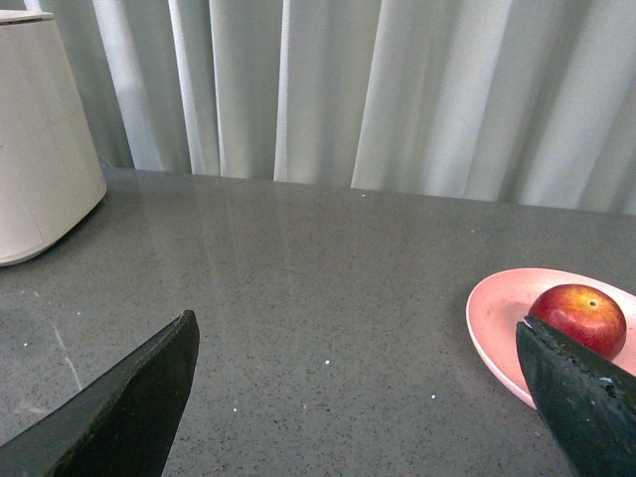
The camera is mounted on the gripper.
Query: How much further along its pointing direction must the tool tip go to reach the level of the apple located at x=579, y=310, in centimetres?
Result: 20.5 centimetres or so.
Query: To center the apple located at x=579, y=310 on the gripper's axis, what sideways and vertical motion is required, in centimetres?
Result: It's 23.3 centimetres to the right and 16.4 centimetres down in the gripper's frame.
